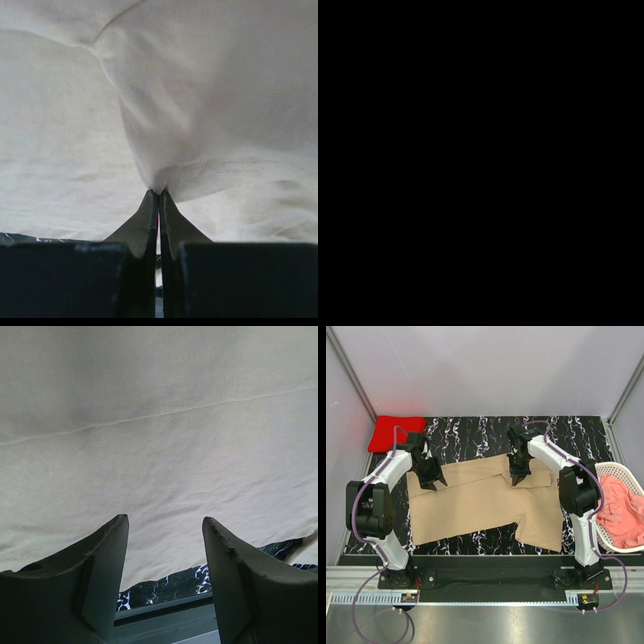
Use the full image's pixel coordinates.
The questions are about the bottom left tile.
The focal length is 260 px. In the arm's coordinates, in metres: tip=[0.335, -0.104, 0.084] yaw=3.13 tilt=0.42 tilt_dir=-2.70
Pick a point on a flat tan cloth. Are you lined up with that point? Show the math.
Flat tan cloth: at (167, 433)
Where the gripper would land: (131, 457)
Offset right in the picture ~ 0.030 m
Offset up in the picture ~ 0.016 m
Picture right, in the arm's axes = (cos(yaw), sin(yaw)) = (cos(3.13), sin(3.13)) = (-1.000, 0.012)
Picture up, in the arm's axes = (-sin(yaw), cos(yaw)) = (-0.012, -1.000)
Move = offset right * picture right + offset up * picture up = 0.030 * (-1.000, 0.012) + 0.016 * (-0.012, -1.000) = (-0.030, -0.016) m
New position = tip + move = (0.335, -0.104) + (-0.030, -0.016) = (0.305, -0.120) m
Length of the move = sqrt((-0.030)**2 + (-0.016)**2) = 0.034 m
Lined up (within 0.02 m)? 0.034 >= 0.02, so no
